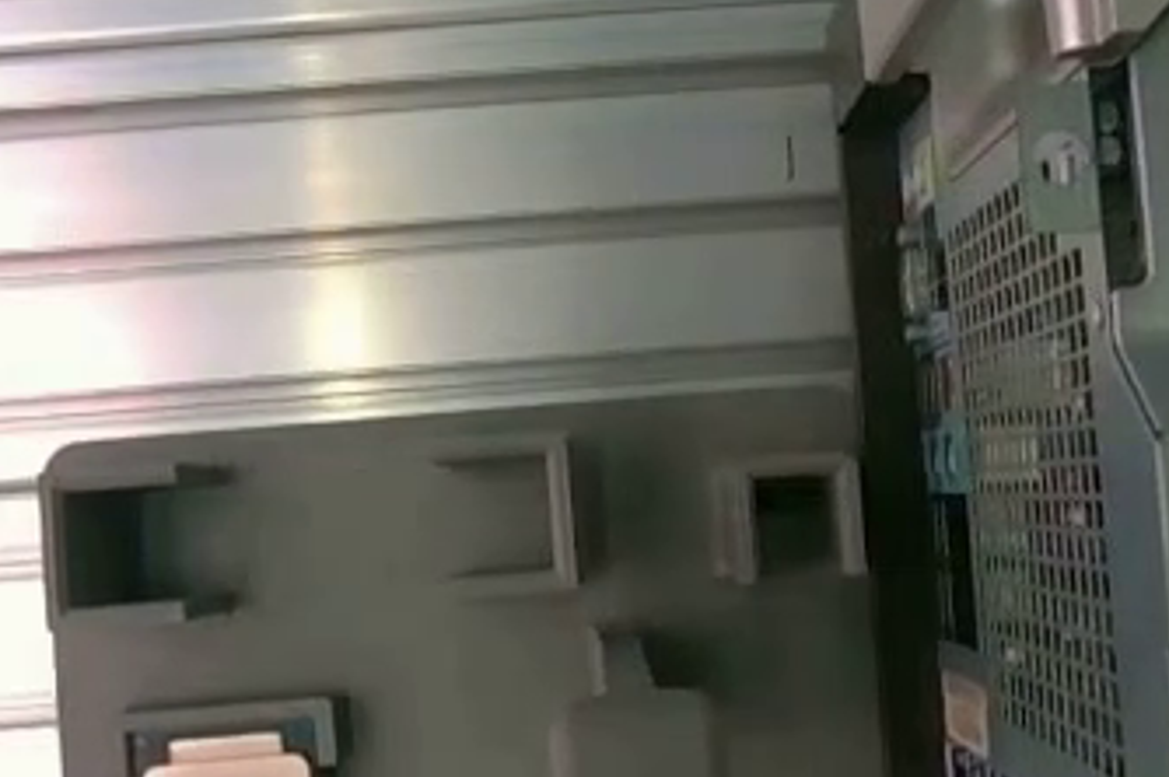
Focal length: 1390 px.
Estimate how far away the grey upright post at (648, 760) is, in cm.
22.8
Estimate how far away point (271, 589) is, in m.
0.366
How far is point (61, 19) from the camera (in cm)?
37.8
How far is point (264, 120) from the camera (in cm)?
37.8
